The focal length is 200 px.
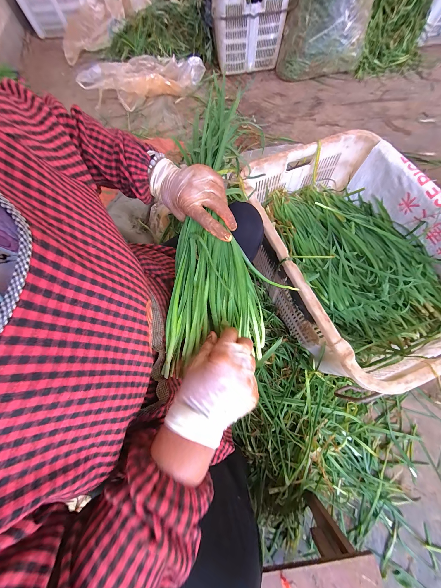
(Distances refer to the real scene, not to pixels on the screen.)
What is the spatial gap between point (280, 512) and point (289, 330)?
0.500 meters

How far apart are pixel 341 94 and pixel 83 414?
6.638 feet

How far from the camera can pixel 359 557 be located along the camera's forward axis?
34.2 centimetres

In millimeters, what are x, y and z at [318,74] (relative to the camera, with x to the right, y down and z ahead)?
(637, -1424, 1314)

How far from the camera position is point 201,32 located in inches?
50.86

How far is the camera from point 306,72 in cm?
127.0

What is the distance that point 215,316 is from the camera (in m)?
0.314

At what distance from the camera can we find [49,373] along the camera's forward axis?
5.56 inches

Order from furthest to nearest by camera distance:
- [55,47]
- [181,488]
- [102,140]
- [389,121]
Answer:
[55,47] > [389,121] > [102,140] > [181,488]

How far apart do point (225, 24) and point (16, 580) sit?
77.60 inches

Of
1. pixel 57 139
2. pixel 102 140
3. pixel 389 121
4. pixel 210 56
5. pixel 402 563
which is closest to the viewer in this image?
pixel 57 139

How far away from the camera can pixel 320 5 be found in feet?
3.539

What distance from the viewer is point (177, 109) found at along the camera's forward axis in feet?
4.104

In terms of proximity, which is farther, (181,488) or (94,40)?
(94,40)

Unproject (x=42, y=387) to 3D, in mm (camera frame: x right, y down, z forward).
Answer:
(-121, 63, 137)

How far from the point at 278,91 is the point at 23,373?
189.1 centimetres

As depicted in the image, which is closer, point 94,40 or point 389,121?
point 389,121

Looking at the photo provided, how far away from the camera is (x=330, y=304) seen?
55.1cm

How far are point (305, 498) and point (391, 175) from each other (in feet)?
3.244

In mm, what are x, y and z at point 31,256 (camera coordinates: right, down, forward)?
(-126, -25, 135)

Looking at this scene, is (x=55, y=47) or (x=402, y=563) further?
(x=55, y=47)

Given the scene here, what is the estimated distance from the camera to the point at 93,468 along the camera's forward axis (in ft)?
0.610

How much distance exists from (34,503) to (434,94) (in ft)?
8.148
